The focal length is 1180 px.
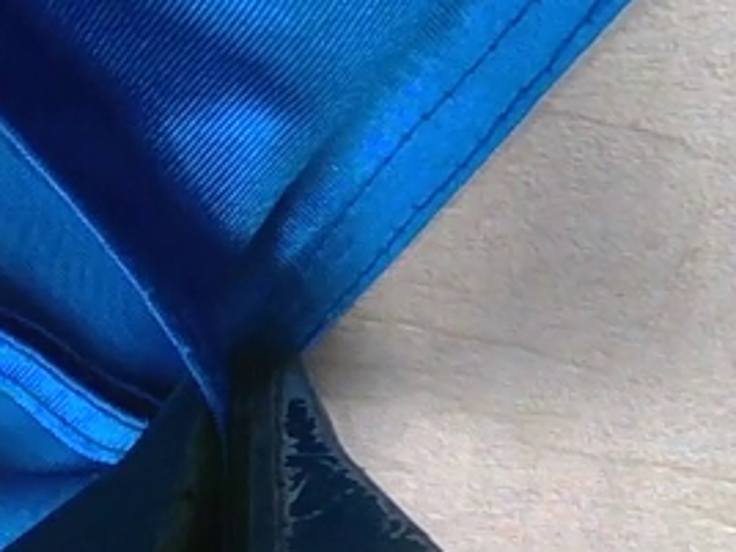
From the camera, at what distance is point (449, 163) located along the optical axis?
129 millimetres

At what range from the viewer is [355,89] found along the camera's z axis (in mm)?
125

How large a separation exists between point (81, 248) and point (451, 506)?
0.204 ft

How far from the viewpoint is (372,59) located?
0.123 meters

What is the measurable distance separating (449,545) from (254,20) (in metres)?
0.083

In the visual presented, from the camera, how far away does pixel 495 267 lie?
0.459ft

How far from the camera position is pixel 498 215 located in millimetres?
135

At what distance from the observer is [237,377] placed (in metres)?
0.141

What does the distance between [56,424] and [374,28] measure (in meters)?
0.070

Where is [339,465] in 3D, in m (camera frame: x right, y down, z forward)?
(-0.003, 0.017, 0.111)

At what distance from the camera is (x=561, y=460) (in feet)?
0.517

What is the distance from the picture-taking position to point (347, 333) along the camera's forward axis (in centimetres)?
14.7

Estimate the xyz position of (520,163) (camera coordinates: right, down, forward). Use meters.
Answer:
(0.017, -0.013, 0.131)

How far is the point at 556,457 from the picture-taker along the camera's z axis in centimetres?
15.7

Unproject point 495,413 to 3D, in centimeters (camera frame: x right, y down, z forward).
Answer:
(1.6, 1.7, 15.3)
